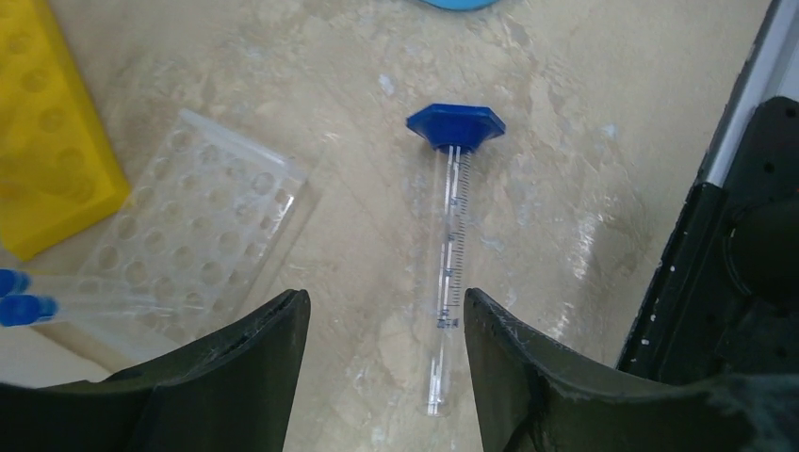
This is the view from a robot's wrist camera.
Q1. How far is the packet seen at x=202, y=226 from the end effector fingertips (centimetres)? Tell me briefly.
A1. 16.4cm in a straight line.

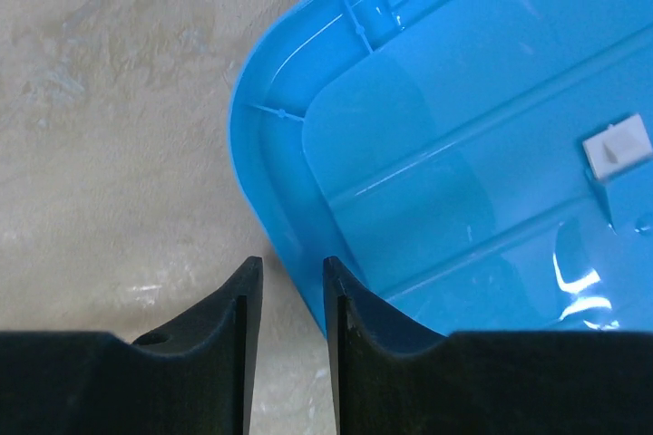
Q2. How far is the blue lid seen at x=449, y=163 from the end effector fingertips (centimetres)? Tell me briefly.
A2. 6.8cm in a straight line.

